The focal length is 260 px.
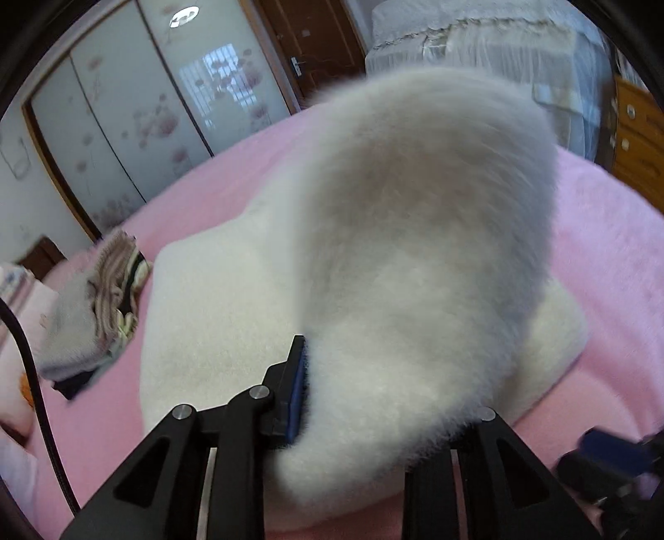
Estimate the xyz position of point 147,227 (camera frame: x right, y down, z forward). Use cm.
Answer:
(-58.4, -16.8, 64.9)

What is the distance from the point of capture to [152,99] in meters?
1.184

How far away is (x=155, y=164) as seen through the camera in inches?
59.76

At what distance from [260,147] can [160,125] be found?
4.843 feet

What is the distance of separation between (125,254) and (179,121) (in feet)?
5.640

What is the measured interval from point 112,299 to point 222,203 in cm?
26.5

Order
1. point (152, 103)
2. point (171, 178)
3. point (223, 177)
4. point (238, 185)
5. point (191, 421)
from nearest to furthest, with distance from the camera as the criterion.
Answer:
point (191, 421) → point (238, 185) → point (223, 177) → point (152, 103) → point (171, 178)

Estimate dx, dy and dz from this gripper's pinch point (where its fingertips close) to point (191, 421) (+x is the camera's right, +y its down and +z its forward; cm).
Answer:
(-4.6, 1.2, -6.5)

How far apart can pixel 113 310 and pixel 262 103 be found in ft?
6.282

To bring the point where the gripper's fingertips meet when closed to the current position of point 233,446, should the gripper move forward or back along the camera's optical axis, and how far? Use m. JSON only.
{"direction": "back", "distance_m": 0.074}

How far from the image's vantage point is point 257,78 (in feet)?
4.660

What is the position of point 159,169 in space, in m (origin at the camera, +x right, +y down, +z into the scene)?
(-1.366, -0.887, 1.559)

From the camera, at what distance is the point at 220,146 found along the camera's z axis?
1661 mm

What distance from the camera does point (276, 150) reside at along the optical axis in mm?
586

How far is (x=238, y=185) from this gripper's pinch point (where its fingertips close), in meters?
0.448

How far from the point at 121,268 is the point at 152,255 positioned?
97 millimetres

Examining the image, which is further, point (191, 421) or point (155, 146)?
point (155, 146)

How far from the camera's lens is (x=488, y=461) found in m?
0.044

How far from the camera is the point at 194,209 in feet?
1.663

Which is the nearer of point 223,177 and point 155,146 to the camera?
point 223,177

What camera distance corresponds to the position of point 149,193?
1634 millimetres

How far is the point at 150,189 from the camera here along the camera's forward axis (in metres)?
1.621

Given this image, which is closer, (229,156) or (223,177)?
(223,177)

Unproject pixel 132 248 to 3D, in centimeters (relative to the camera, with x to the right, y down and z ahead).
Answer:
(-40.1, -6.4, 39.8)

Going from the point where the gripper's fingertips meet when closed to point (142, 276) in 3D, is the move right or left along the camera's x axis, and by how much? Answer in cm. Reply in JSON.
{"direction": "left", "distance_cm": 33.4}

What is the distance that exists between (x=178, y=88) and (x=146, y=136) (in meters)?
0.446

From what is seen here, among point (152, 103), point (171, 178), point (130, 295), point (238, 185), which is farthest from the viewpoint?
point (171, 178)
